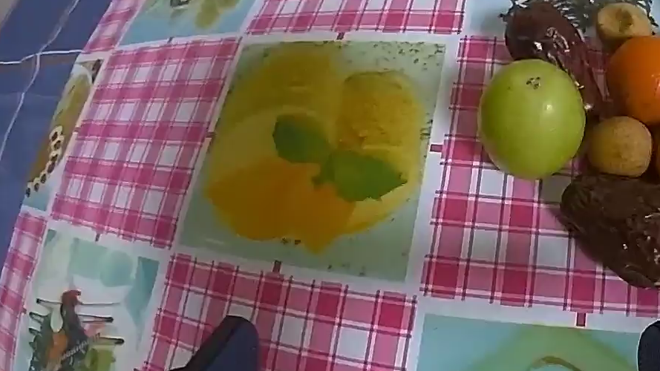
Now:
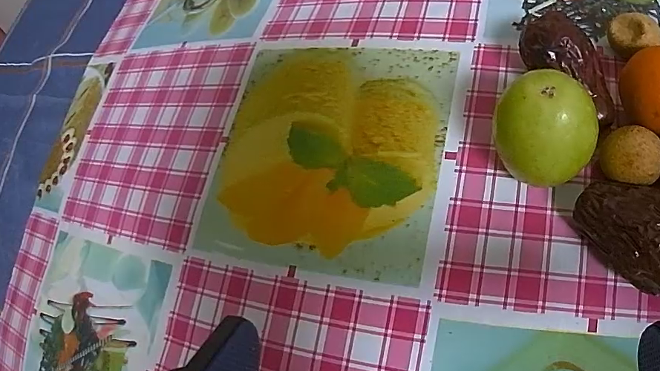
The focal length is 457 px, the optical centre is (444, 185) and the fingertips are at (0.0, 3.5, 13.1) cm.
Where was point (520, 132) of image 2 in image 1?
[505, 123]
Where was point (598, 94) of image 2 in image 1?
[585, 85]
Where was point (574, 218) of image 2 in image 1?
[562, 211]
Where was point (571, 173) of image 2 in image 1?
[557, 165]
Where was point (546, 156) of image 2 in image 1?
[532, 148]
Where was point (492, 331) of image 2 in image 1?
[479, 325]
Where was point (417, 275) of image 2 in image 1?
[403, 270]
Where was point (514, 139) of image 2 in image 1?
[500, 131]
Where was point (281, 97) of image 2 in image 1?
[267, 91]
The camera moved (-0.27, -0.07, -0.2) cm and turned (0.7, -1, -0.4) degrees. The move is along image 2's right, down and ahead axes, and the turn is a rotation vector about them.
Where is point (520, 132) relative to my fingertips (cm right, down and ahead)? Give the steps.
Same point in image 1: (505, 123)
Lens distortion: small
Without the rotation = (505, 123) rotated by (-0.7, 1, 0.4) degrees = (513, 129)
Parallax in x = 513 − 520 = -7 px, too small to triangulate
Depth ≈ 15.2 cm
Right of the camera = (x − centre x) × depth / focal length = (520 − 444) × 15.2 / 457 = 2.5 cm
Down from the camera = (y − centre y) × depth / focal length = (132 − 185) × 15.2 / 457 = -1.8 cm
From the fingertips = (right, down, depth) − fingertips = (2.5, -1.8, 15.2) − (0.0, 3.5, 13.1) = (2.5, -5.3, 2.1) cm
Between the fingers? no
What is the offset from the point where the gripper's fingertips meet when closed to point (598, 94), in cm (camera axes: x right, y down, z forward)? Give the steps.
Same point in image 1: (585, 85)
Lens distortion: small
Without the rotation = (585, 85) rotated by (-0.7, 1, 0.4) degrees = (594, 91)
Parallax in x = 594 − 598 = -4 px, too small to triangulate
Depth ≈ 17.7 cm
Right of the camera ≈ 6.3 cm
Down from the camera ≈ -3.7 cm
From the fingertips = (right, down, depth) − fingertips = (6.3, -3.7, 17.7) − (0.0, 3.5, 13.1) = (6.3, -7.2, 4.6) cm
Between the fingers? no
